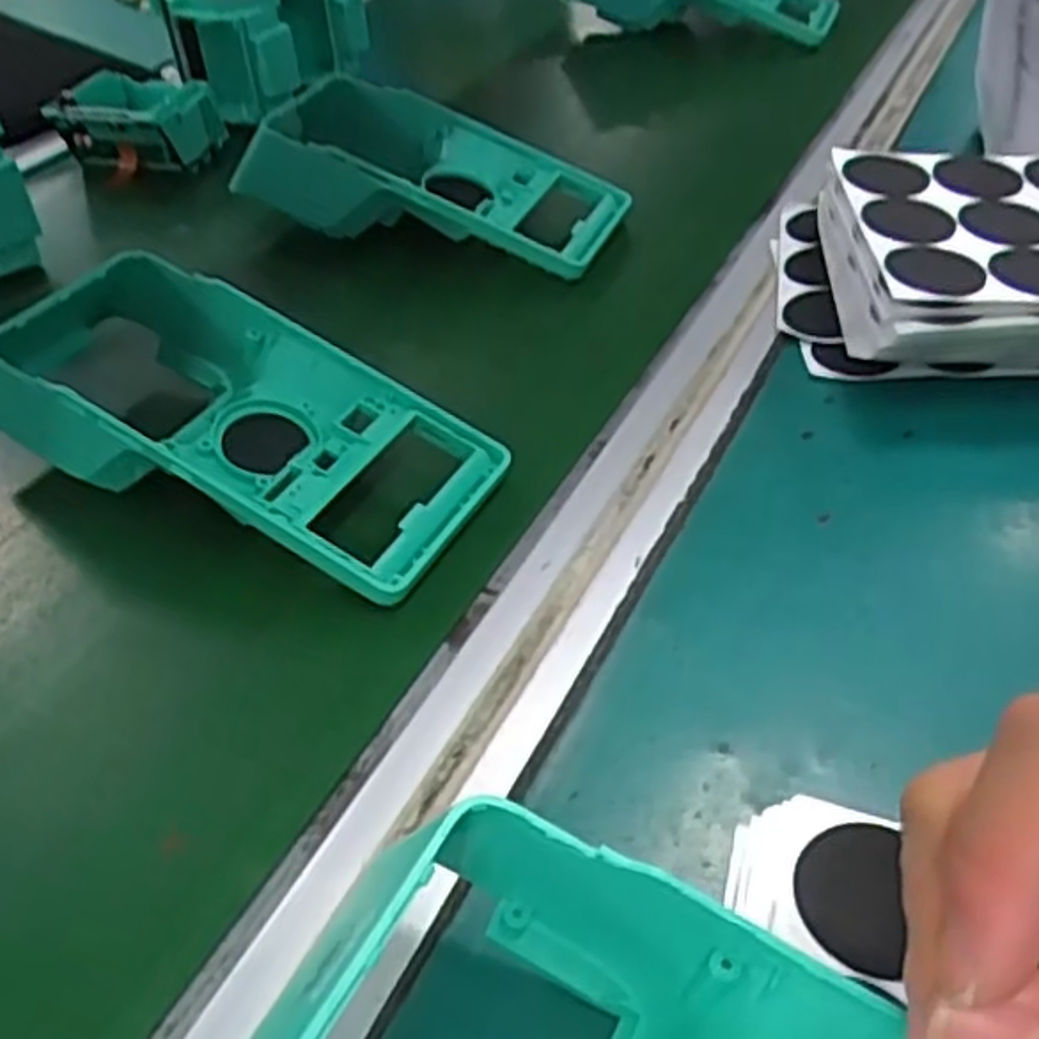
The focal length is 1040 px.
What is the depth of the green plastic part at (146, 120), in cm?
59.2
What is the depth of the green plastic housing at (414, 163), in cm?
51.4
